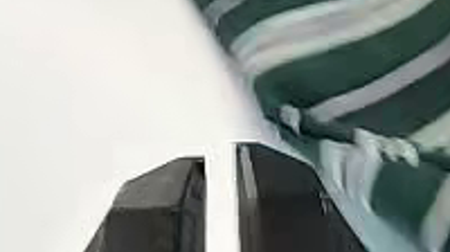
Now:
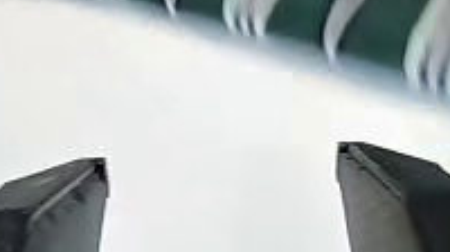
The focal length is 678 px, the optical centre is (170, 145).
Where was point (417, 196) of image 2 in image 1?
on the gripper
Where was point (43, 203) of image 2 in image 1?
on the gripper
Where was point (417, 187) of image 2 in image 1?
on the gripper
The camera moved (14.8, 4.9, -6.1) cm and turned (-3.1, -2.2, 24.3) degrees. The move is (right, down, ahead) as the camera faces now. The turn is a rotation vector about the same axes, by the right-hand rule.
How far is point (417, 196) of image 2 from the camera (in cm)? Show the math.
Match in image 1: it moves with the camera, so can't triangulate
Depth ≈ 7.3 cm
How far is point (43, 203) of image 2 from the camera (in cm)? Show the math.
Match in image 1: it moves with the camera, so can't triangulate
Depth ≈ 7.5 cm
